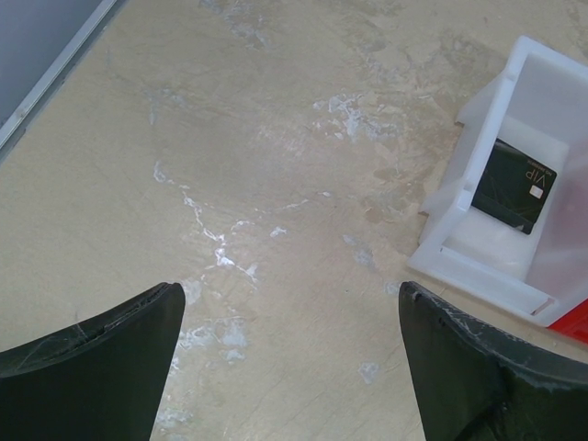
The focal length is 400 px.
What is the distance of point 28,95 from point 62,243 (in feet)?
0.463

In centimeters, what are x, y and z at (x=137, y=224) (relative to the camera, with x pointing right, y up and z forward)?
(-12.5, -0.3, 32.0)

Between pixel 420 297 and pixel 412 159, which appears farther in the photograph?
pixel 412 159

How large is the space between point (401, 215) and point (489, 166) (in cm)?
9.0

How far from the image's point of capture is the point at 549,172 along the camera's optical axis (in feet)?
1.114

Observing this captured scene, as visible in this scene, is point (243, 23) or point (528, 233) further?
point (243, 23)

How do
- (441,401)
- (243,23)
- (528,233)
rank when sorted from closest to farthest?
(441,401) < (528,233) < (243,23)

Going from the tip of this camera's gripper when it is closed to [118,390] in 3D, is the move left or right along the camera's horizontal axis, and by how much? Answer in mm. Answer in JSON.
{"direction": "left", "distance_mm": 42}

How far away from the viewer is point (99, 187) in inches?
12.71

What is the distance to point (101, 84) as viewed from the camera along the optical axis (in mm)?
336

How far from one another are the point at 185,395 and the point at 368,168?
0.234 metres

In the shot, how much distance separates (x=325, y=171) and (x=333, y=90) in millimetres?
74

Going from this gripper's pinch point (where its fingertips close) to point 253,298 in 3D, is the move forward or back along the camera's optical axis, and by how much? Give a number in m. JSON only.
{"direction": "forward", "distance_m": 0.168}

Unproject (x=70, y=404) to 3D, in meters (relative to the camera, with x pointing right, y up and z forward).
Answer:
(-0.044, -0.037, 0.079)

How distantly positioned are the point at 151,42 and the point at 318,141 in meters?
0.168

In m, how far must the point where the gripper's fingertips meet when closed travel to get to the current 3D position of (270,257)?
0.174

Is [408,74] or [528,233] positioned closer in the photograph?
[528,233]

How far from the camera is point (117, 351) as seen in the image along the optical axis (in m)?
0.098

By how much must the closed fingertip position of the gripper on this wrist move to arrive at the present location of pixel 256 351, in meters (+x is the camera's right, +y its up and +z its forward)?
(-0.027, -0.076, 0.162)

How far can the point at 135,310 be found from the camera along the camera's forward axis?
11.0cm

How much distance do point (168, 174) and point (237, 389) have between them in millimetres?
180

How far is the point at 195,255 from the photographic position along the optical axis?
318 millimetres

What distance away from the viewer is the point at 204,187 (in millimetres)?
327

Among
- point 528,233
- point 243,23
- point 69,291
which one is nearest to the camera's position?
point 69,291

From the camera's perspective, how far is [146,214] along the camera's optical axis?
321 mm

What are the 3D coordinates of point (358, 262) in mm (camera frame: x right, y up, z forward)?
(54, -34, 324)

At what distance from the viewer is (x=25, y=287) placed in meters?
0.309
